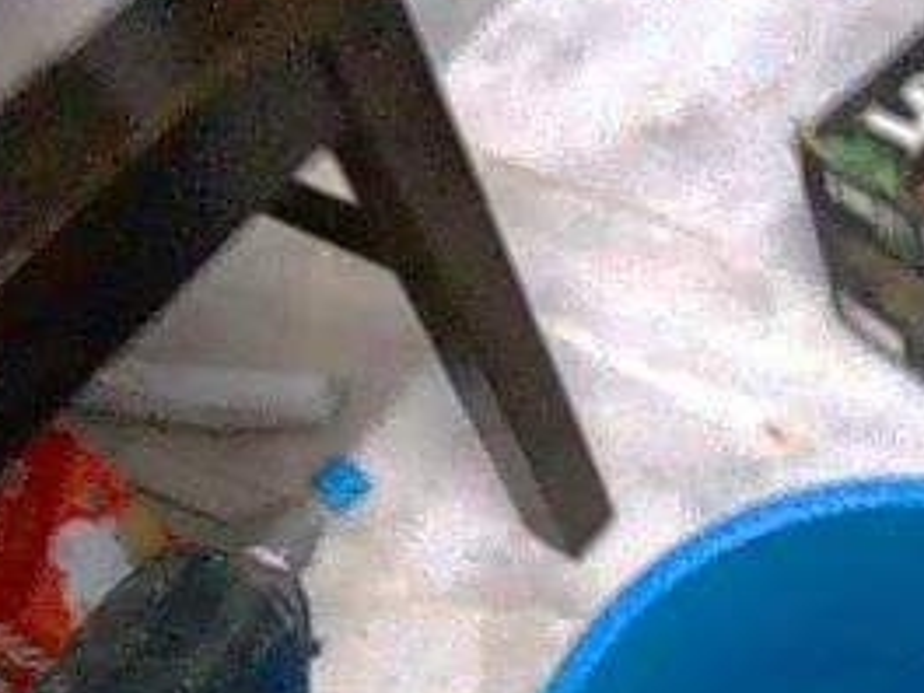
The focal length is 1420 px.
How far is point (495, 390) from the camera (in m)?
0.697
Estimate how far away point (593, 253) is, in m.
0.934
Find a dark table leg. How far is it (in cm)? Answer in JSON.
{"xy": [404, 155], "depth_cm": 56.9}
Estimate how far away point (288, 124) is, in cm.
51.0
